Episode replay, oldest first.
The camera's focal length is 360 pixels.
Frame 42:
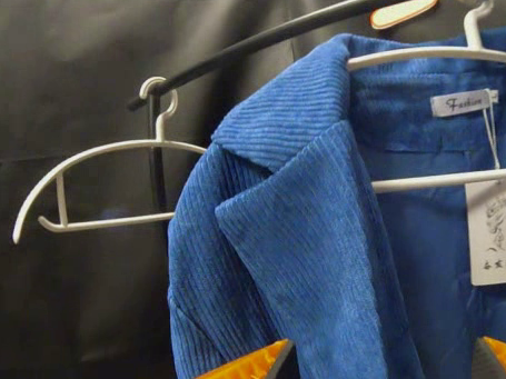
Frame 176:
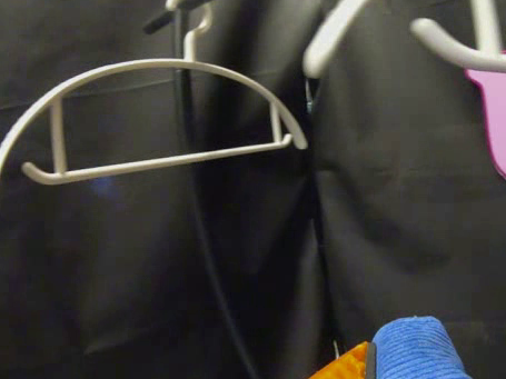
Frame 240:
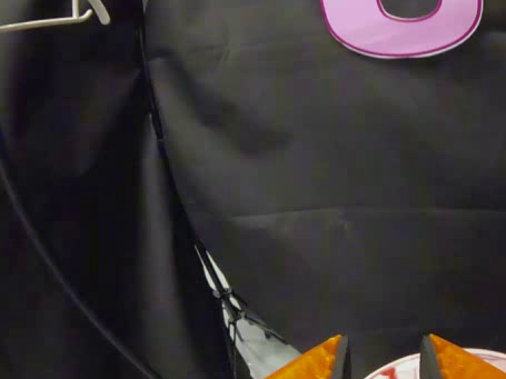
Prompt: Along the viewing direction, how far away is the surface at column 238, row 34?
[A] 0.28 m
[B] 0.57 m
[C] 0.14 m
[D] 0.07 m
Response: [B] 0.57 m

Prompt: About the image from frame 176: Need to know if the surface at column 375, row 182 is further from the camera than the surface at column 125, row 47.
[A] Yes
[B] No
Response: [A] Yes

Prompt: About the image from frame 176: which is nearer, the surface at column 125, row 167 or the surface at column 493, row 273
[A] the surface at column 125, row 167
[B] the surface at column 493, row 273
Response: [A] the surface at column 125, row 167

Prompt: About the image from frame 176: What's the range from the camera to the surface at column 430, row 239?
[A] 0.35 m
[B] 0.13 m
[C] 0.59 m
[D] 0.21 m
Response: [C] 0.59 m

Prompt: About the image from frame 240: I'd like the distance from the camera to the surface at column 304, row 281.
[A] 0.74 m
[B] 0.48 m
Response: [A] 0.74 m

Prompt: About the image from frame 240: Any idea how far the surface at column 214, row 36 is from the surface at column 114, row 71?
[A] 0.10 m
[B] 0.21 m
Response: [B] 0.21 m

